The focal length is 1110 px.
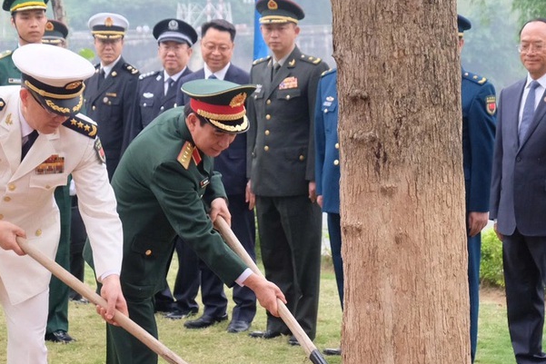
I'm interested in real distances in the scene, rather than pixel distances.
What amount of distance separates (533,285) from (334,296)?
9.91 feet

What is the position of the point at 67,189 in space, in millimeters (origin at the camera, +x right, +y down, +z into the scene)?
(-1395, 49, 7464)

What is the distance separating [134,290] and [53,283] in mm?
2589

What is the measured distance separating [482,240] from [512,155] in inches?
147

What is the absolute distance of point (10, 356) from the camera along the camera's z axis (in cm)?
478

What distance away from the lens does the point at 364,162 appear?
311 centimetres

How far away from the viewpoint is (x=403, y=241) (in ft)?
10.1

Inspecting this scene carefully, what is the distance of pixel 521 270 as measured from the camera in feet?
21.2

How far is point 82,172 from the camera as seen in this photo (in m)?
4.78

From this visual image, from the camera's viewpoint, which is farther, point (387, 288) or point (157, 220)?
point (157, 220)

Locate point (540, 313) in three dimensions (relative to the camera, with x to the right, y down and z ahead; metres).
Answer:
(1.52, 0.75, 6.37)

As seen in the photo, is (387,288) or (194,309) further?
(194,309)

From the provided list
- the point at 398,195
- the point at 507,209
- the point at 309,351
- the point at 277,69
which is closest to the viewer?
the point at 398,195

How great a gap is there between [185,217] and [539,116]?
8.12 ft

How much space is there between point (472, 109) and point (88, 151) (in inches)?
98.1

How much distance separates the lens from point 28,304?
4.76m

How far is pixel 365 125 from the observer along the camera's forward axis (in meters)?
3.10

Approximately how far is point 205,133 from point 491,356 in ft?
10.7

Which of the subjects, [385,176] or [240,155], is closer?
[385,176]

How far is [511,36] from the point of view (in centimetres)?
5478

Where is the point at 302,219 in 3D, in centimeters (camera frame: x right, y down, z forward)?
(20, 25, 750)

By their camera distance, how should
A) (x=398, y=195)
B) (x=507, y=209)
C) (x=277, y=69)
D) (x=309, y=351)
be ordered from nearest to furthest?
1. (x=398, y=195)
2. (x=309, y=351)
3. (x=507, y=209)
4. (x=277, y=69)

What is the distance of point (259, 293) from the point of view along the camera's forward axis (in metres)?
4.70
